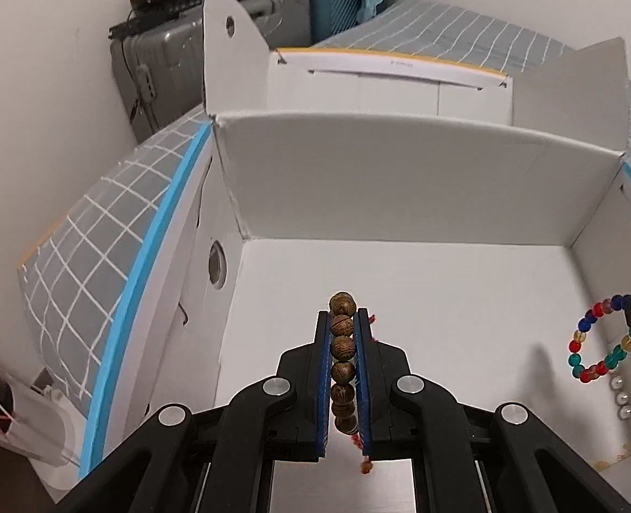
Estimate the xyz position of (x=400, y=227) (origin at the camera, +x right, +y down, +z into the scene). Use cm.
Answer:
(7.0, -2.4, 26.9)

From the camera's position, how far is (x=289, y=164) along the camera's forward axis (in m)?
0.226

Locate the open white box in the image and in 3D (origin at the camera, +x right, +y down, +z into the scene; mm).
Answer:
[397, 169], at (57, -61, 224)

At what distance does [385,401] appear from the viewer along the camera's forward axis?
0.074 metres

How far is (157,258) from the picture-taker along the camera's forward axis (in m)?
0.139

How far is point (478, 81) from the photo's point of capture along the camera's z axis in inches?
14.87

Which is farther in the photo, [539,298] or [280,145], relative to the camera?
[539,298]

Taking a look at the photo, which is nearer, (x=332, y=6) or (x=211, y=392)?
(x=211, y=392)

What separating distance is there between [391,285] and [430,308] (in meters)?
0.036

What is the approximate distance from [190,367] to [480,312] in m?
0.211

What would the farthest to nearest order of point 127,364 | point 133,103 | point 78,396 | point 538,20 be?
point 538,20, point 133,103, point 78,396, point 127,364

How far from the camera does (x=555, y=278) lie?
252 mm

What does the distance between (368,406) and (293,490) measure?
147mm

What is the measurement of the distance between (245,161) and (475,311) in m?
0.207

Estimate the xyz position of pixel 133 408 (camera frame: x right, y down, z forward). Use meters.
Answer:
(-0.075, 0.062, 0.112)

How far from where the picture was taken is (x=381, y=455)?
6.6 centimetres

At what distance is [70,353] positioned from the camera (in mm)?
232

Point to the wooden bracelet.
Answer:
[343,358]

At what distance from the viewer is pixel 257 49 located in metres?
0.314
